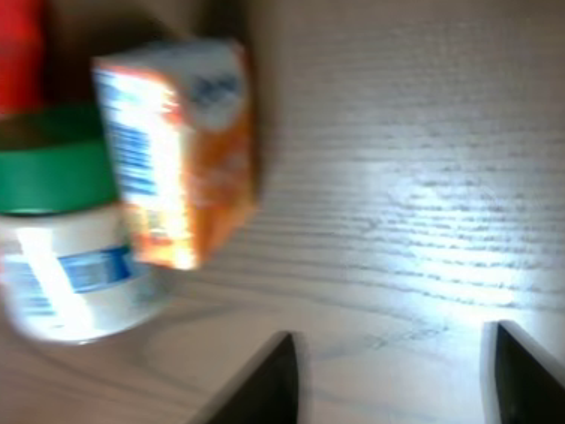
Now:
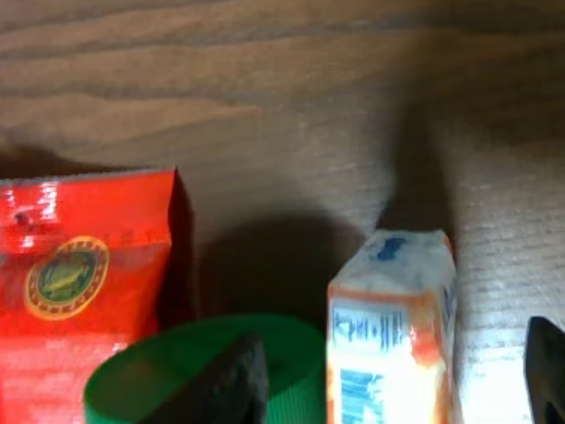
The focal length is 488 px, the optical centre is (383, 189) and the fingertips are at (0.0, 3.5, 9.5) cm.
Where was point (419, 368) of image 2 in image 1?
[168, 128]
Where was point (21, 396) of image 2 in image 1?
out of view
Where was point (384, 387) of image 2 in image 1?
[146, 138]
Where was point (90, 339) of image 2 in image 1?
out of view
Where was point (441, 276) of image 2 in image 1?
[200, 68]
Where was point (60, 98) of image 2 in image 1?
out of view
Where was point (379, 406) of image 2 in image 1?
[144, 151]
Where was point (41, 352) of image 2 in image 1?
out of view
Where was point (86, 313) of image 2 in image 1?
out of view
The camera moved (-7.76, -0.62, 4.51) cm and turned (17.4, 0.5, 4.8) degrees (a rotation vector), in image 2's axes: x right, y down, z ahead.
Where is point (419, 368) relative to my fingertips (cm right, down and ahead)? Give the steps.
Match in image 1: (168, 128)
Lens distortion: small
Without the rotation = (168, 128) rotated by (-17.4, -0.5, -4.8) degrees = (162, 296)
Shift in x = 162 − 419 = -257 px
Pixels from centre = 162 − 383 = -221 px
Depth = (focal length × move right − pixels from centre × move ahead) / shift = (488 × (-7.76) − (-221) × 4.51) / (-257) = (-3786.88 − (-996.71)) / (-257) = -2790.17 / (-257) = 10.9 cm
Right of the camera = (x − centre x) × depth / focal length = (419 − 383) × 10.9 / 488 = 0.8 cm
Down from the camera = (y − centre y) × depth / focal length = (368 − 189) × 10.9 / 488 = 4.0 cm
Offset = (right, down, depth) − fingertips = (0.8, 4.0, 10.9) − (0.0, 3.5, 9.5) = (0.8, 0.5, 1.4) cm
Would the fingertips close on that exact spot? maybe
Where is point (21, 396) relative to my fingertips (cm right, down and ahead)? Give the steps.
Match in image 1: out of view, so can't triangulate
Depth by eye ≈ 15.9 cm
Right of the camera ≈ -12.0 cm
Down from the camera ≈ 6.8 cm
Offset = (right, down, depth) − fingertips = (-12.0, 6.8, 15.9) − (0.0, 3.5, 9.5) = (-12.0, 3.3, 6.4) cm
Would the fingertips close on that exact spot? no
